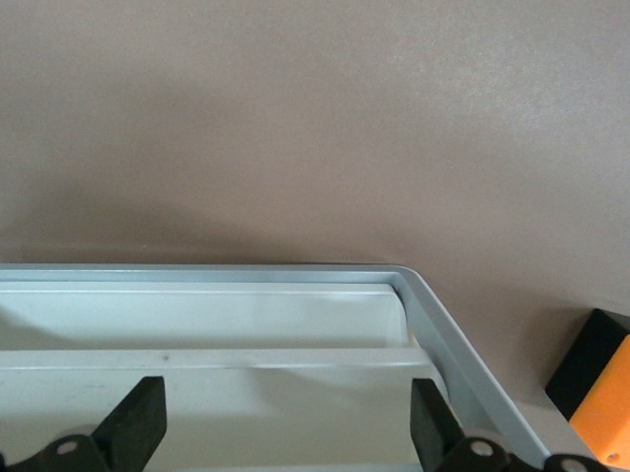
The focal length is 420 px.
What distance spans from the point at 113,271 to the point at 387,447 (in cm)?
17.7

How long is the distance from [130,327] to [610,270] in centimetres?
30.9

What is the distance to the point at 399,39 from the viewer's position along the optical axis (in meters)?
0.22

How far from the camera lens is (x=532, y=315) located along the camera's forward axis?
28.6 centimetres

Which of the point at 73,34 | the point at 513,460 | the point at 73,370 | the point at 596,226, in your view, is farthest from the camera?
the point at 596,226

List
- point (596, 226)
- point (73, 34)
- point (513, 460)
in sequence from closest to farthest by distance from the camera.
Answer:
point (513, 460)
point (73, 34)
point (596, 226)

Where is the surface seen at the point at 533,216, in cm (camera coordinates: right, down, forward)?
(13.8, -1.2, 26.2)

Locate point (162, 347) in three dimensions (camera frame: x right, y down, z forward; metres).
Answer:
(-0.092, 0.067, 0.248)

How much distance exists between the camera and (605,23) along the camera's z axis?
225mm

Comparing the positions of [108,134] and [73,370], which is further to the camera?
[108,134]

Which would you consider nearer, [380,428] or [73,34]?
[380,428]

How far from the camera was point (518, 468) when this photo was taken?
0.333 ft

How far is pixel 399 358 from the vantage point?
186 millimetres

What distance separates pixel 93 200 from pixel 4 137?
0.183ft

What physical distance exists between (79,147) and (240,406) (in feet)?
0.56

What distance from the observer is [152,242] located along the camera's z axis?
25.7cm

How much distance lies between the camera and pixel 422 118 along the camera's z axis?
23.9 centimetres

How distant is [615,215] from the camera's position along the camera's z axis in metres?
0.26

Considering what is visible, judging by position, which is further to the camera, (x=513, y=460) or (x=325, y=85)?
(x=325, y=85)

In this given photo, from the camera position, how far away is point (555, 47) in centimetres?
22.8

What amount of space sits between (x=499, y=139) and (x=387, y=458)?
0.18 m

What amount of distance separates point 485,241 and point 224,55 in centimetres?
19.1

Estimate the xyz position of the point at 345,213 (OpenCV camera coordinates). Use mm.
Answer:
(18, -14, 256)
